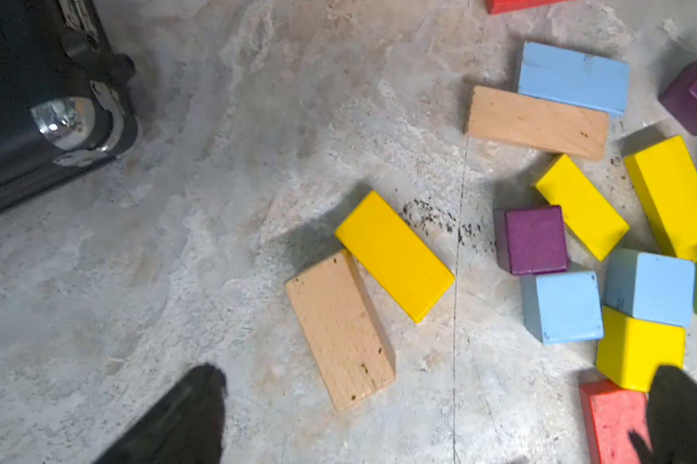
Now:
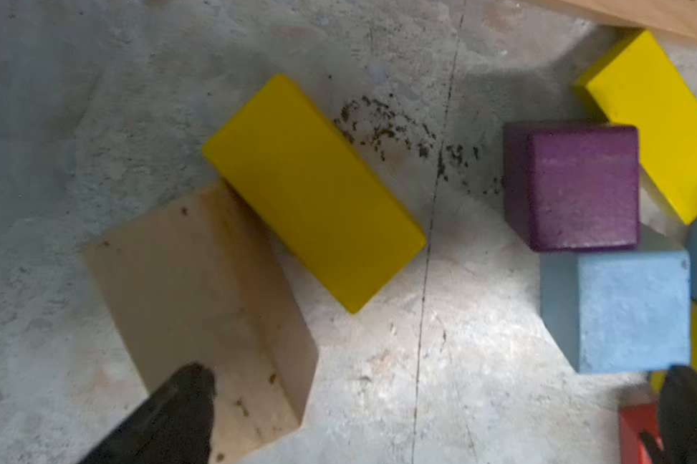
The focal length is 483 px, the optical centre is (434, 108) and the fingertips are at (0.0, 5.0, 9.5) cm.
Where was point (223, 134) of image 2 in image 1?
[345, 222]
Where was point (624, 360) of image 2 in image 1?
[567, 334]
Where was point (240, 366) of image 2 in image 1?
[363, 344]
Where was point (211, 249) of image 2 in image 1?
[348, 280]
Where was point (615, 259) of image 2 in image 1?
[555, 276]
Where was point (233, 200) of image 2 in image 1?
[351, 259]
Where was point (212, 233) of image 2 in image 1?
[348, 271]
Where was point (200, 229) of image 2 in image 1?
[342, 269]
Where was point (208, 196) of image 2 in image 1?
[342, 254]
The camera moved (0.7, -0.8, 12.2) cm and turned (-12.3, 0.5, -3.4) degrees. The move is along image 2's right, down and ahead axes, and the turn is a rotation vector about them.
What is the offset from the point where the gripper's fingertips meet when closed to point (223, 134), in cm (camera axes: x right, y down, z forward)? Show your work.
In image 1: (345, 222)
Lens distortion: small
Without the rotation = (345, 222) rotated by (12.3, -0.5, 3.4) degrees = (340, 111)
Shift in x = 340 - 223 = 117 px
Pixels from centre = 340 - 434 = -94 px
Depth = (focal length × move right - pixels from centre × move ahead) / shift = (483 × 0.7 - (-94) × 12.2) / 117 = (338.1 - (-1146.8)) / 117 = 1484.9 / 117 = 12.7 cm
Right of the camera = (x - centre x) × depth / focal length = (223 - 434) × 12.7 / 483 = -5.5 cm
Down from the camera = (y - centre y) × depth / focal length = (134 - 108) × 12.7 / 483 = 0.7 cm
From the fingertips = (right, down, depth) - fingertips = (-5.5, 0.7, 12.7) - (0.0, 5.0, 9.5) = (-5.5, -4.3, 3.2) cm
Between the fingers? no
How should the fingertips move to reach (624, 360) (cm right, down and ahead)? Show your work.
In image 1: (567, 334)
Lens distortion: small
Without the rotation = (567, 334) rotated by (12.3, -0.5, 3.4) degrees = (543, 224)
Shift in y = 224 - 360 = -136 px
Pixels from centre = 224 - 108 = 116 px
Depth = (focal length × move down - pixels from centre × move ahead) / shift = (483 × (-0.8) - 116 × 12.2) / (-136) = (-386.4 - 1415.2) / (-136) = -1801.6 / (-136) = 13.2 cm
Right of the camera ≈ 5.3 cm
Down from the camera ≈ 6.5 cm
From the fingertips = (right, down, depth) - fingertips = (5.3, 6.5, 13.2) - (0.0, 5.0, 9.5) = (5.3, 1.5, 3.7) cm
Between the fingers? no
